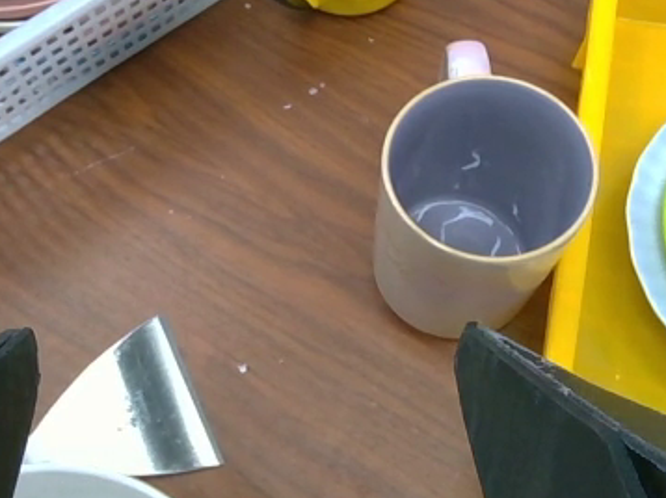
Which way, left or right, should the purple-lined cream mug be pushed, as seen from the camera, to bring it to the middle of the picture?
left
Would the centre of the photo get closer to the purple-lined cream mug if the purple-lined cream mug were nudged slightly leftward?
yes
